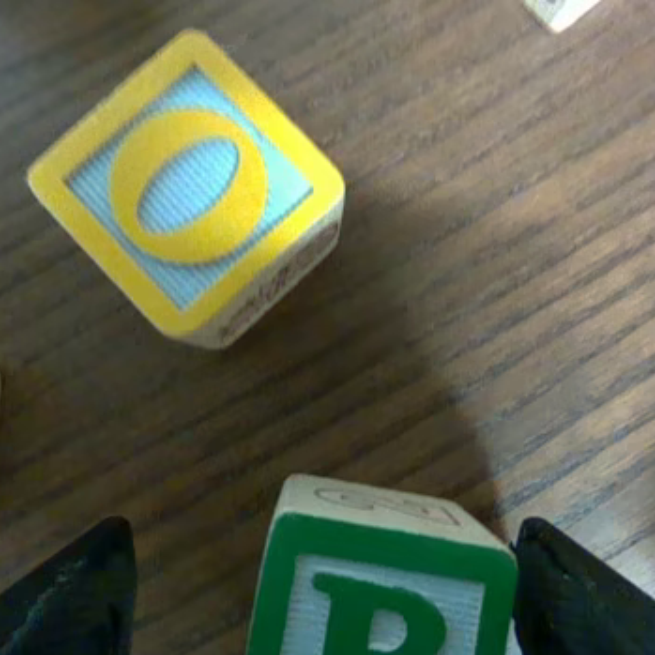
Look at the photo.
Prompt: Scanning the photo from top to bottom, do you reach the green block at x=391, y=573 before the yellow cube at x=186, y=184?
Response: No

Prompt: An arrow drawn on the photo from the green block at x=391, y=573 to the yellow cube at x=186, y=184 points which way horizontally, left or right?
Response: Left

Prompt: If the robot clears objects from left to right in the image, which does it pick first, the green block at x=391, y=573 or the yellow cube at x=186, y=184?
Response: The yellow cube

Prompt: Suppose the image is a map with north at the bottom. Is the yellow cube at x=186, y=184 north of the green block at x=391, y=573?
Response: No

